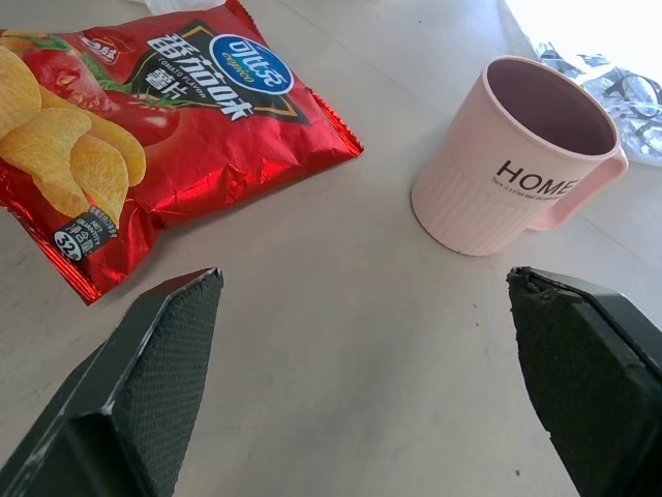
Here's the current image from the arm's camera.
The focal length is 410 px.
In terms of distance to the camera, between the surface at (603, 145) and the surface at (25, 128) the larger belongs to the surface at (603, 145).
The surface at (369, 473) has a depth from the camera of 7 in.
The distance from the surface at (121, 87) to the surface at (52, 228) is 3 in.
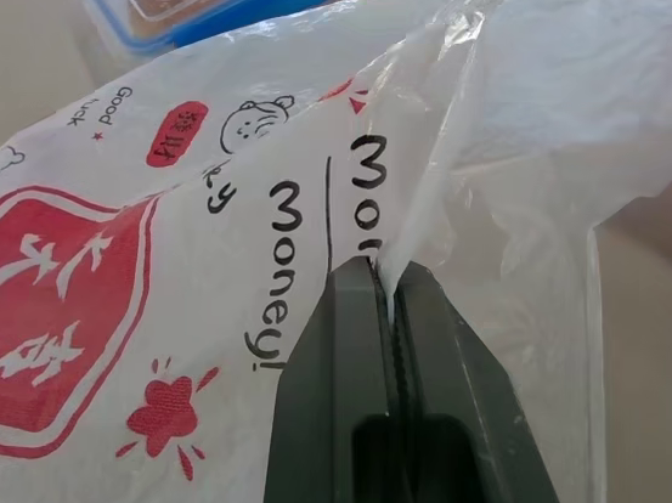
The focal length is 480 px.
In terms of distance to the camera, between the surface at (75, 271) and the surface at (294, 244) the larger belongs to the surface at (75, 271).
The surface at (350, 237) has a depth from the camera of 4 in.
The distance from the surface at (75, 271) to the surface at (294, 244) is 3 in.
